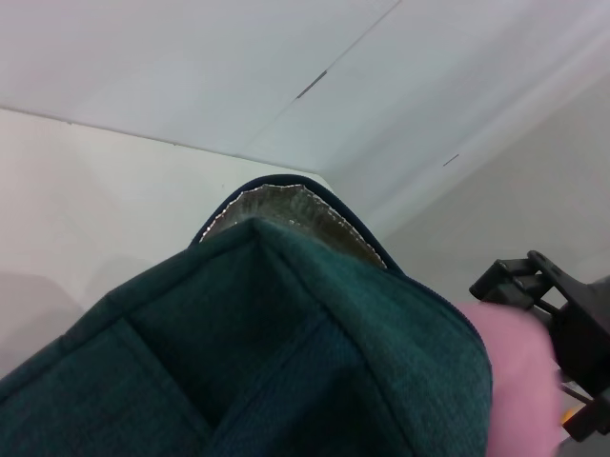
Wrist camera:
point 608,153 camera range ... 144.3cm
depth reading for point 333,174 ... 95.4cm
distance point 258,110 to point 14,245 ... 32.8cm
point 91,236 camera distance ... 42.1cm
